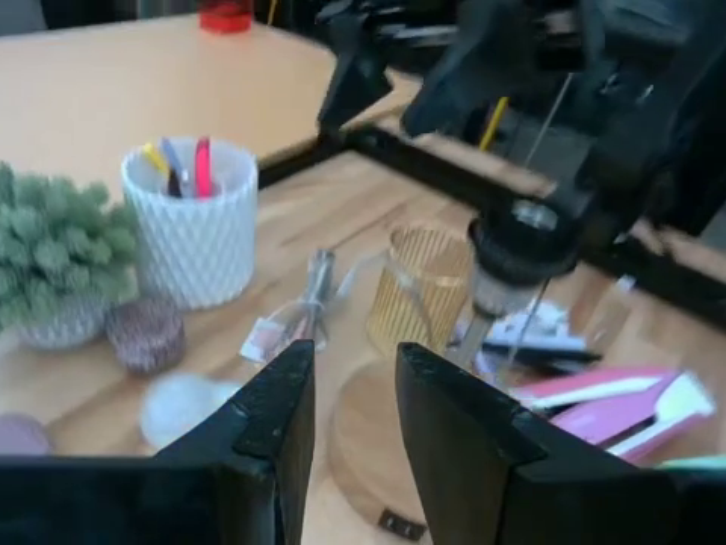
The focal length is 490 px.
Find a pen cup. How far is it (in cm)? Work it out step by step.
Position in the image: (189, 220)
Edge pixels: (139, 231), (254, 219)
Apparent span = sqrt((254 - 139)^2 + (231 - 219)^2) = 116 px
Actual span ≈ 10.1 cm
Depth = focal length * actual span / apparent span = 490 * 10.1 / 116 = 42.7 cm
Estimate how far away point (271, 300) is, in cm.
50.0
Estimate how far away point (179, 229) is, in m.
0.415
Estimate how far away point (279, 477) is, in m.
0.061
